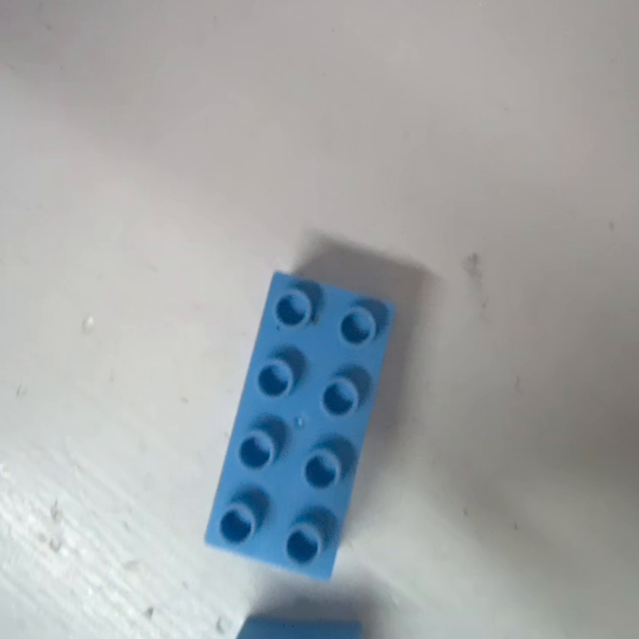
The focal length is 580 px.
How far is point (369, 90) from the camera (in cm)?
16.7
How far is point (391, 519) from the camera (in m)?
0.162
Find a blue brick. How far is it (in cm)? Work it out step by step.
Pixel: (322, 337)
Edge pixels: (238, 410), (363, 442)
Span in the image = √((363 − 238)² + (442 − 410)²) = 129 px
Physical span ≈ 3.0 cm
Distance from the camera = focal length × physical span / span in the image = 580 × 3.0 / 129 = 13.5 cm
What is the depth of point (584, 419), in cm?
16.4
